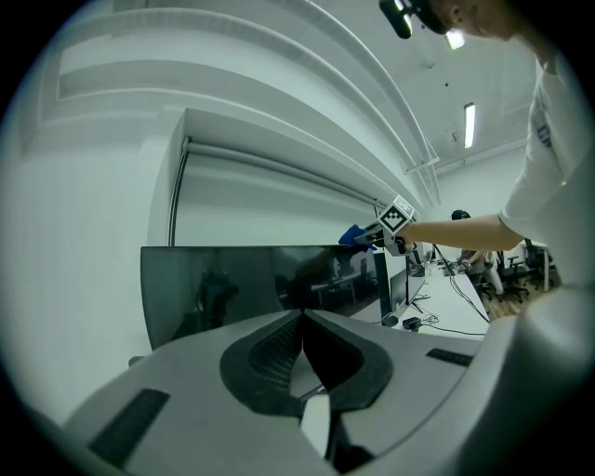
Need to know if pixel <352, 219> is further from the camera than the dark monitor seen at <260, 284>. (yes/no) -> Yes.
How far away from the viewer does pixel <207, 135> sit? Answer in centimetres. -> Approx. 51.6 cm.
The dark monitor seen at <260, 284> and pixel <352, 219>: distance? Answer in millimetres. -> Approx. 1135 mm.
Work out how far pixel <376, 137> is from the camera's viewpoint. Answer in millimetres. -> Approx. 1169 mm.
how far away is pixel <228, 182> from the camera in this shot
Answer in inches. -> Approx. 24.8 in.
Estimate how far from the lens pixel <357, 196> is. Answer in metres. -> Approx. 1.307 m.
